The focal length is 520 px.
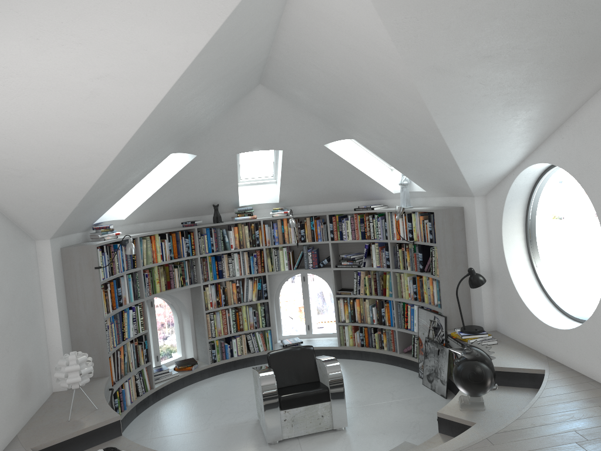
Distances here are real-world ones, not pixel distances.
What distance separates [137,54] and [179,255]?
4.37 metres

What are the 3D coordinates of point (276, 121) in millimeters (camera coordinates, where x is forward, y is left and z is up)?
(5959, 279, 1014)

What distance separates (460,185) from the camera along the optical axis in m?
5.40

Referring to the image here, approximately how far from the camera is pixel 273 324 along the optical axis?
7.72 metres

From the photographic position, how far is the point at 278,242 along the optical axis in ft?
24.2

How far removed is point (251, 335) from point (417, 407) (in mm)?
2668

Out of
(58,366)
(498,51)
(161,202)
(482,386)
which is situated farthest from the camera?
(161,202)

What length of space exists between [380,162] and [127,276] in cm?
341

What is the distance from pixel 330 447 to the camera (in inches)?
192

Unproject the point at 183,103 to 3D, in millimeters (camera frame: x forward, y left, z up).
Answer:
(3670, 826, 749)

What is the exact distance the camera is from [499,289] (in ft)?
18.1

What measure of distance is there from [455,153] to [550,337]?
189 centimetres

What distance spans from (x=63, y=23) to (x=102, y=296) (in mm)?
3603

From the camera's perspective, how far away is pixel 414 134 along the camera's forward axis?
4466 mm

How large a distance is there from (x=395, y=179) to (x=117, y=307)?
147 inches

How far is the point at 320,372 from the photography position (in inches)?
215

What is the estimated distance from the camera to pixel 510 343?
5221mm

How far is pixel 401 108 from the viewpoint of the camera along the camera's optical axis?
13.0 feet

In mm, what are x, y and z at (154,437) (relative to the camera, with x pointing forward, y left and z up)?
(5393, 1512, -2361)

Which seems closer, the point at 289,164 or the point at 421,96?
the point at 421,96

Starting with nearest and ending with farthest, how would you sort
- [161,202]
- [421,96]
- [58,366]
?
[421,96] < [58,366] < [161,202]

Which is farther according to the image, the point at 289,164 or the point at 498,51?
the point at 289,164

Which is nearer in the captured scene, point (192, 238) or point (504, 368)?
point (504, 368)
